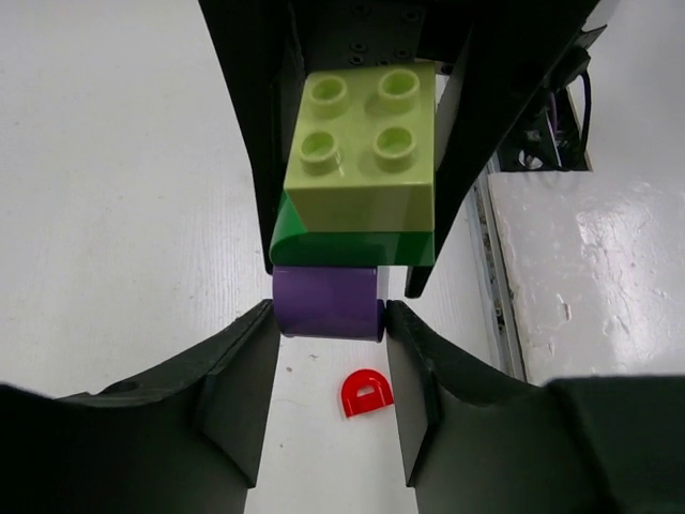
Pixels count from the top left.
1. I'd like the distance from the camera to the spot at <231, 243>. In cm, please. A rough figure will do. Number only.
46
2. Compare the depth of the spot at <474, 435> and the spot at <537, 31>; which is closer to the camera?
spot at <474, 435>
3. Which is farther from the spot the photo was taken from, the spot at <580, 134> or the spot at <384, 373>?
spot at <580, 134>
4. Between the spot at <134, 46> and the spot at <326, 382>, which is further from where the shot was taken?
spot at <134, 46>
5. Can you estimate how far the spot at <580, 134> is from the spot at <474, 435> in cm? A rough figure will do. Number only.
60
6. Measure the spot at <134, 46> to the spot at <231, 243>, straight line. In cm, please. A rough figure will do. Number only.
31
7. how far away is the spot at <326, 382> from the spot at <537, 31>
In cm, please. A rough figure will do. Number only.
37
